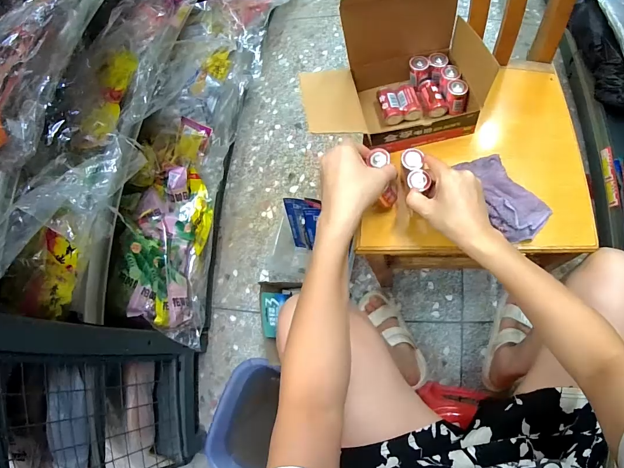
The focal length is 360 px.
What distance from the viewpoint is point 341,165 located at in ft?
1.289

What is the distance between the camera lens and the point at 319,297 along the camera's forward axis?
36.6 cm

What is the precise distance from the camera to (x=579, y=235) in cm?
42.5

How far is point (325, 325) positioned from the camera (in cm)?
36.2

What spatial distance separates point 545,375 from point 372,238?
1.116 ft

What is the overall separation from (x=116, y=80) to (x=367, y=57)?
1.800ft

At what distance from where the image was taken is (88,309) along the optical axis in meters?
0.567

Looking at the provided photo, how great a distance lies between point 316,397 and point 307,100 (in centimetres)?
38.8

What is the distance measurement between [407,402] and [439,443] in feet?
0.290

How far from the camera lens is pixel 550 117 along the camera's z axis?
0.497 meters

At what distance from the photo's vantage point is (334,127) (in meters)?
0.479

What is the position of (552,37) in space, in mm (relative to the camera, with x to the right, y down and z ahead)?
(395, -354, 452)

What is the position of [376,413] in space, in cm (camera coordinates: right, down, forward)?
(7.2, 22.8, 41.2)

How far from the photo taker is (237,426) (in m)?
0.829

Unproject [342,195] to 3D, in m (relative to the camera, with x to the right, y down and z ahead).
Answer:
(0.033, -0.041, 0.380)

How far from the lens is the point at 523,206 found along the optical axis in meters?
0.443

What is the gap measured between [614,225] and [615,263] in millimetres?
410
